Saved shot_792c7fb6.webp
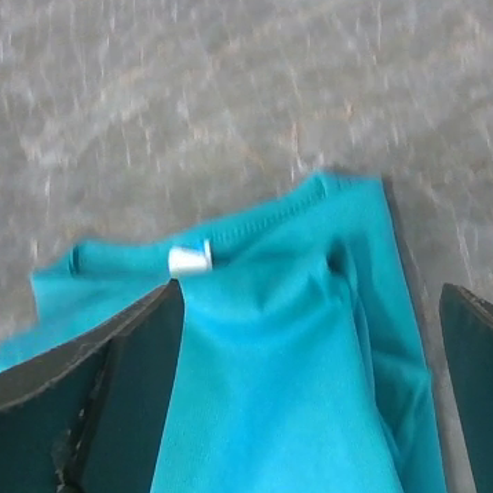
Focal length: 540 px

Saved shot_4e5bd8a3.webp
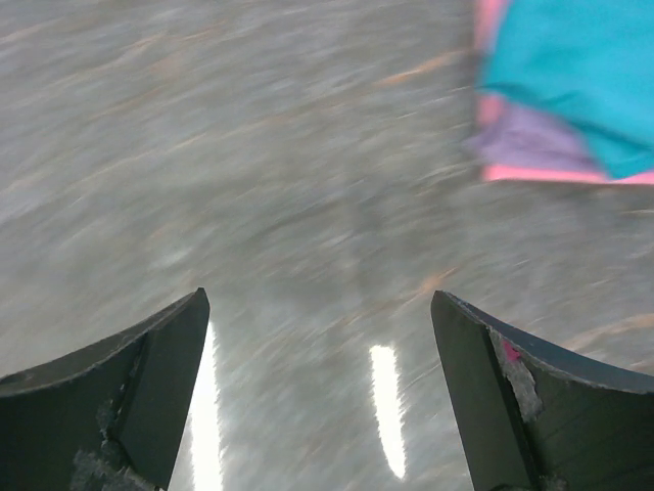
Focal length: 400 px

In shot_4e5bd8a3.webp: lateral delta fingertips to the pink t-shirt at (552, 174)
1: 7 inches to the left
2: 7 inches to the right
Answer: 2
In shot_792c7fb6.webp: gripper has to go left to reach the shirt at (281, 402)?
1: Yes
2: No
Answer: 1
